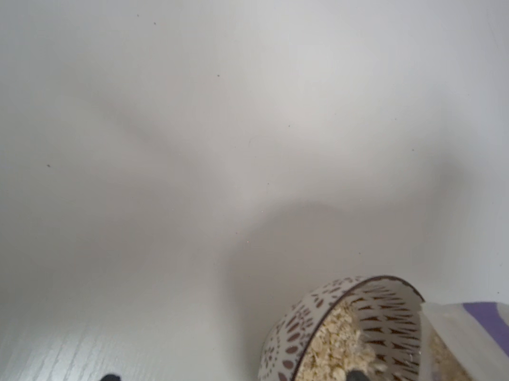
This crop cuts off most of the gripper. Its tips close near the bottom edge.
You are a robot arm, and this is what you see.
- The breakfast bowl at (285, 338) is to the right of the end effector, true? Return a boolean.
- True
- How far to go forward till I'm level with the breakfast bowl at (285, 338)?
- 33 millimetres.
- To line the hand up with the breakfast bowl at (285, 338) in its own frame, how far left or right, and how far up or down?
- Right 20 millimetres; down 22 millimetres.
